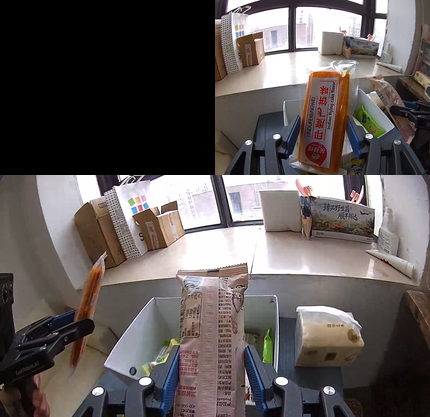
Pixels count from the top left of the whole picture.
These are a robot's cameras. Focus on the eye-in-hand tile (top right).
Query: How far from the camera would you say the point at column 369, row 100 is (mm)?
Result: ~334 millimetres
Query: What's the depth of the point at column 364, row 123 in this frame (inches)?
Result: ~13.4 inches
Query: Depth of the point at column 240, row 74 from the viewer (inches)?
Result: ~17.2 inches
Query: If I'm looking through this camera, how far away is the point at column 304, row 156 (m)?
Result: ~0.094 metres
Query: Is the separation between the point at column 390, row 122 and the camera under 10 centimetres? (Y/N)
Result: N
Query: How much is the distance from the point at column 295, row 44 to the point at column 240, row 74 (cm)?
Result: ~53.1 centimetres
